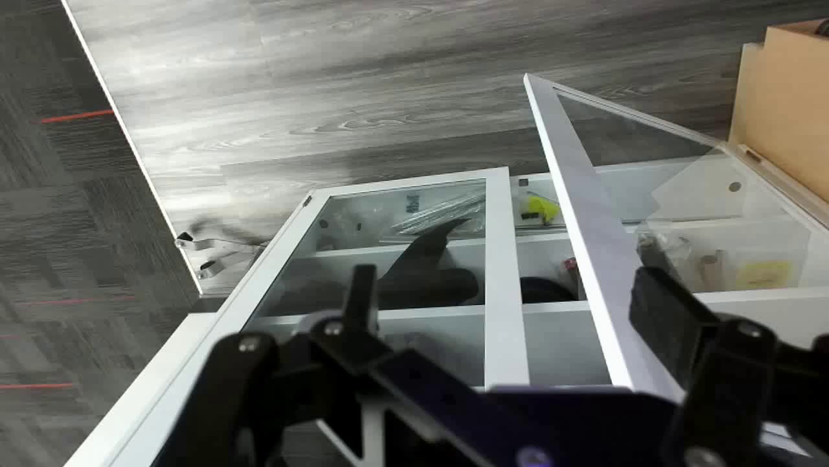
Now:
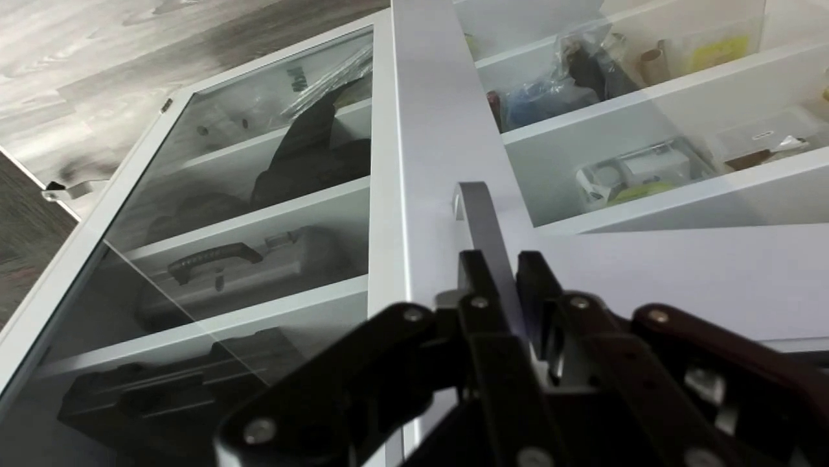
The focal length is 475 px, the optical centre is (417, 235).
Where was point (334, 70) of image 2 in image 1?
[444, 204]
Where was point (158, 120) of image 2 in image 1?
[300, 212]
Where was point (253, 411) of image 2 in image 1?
on the gripper
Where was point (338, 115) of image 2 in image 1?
[449, 246]
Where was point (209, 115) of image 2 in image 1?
[335, 214]
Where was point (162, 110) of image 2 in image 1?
[303, 204]
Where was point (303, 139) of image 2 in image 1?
[417, 258]
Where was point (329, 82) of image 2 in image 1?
[438, 213]
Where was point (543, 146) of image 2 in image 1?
hidden
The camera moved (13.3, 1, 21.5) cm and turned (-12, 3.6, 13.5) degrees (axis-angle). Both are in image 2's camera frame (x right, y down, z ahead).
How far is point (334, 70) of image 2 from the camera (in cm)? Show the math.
Same point in image 1: (444, 204)
Lens distortion: small
Corrected for the turn = (444, 204) rotated by (12, -3.6, -13.5) degrees = (394, 100)
Parallax in x = 394 − 334 = 60 px
Pixels from centre = 394 − 417 = -23 px
Depth = (focal length × move right − pixels from centre × move ahead) / parallax = (475 × 13.3 − (-23) × 21.5) / 60 = (6317.5 − (-494.5)) / 60 = 6812 / 60 = 113.5 cm
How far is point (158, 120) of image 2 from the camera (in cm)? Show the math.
Same point in image 1: (300, 212)
Lens distortion: small
Corrected for the turn = (300, 212) rotated by (12, -3.6, -13.5) degrees = (250, 143)
Parallax in x = 250 − 158 = 92 px
Pixels from centre = 250 − 417 = -167 px
Depth = (focal length × move right − pixels from centre × move ahead) / parallax = (475 × 13.3 − (-167) × 21.5) / 92 = (6317.5 − (-3590.5)) / 92 = 9908 / 92 = 107.7 cm
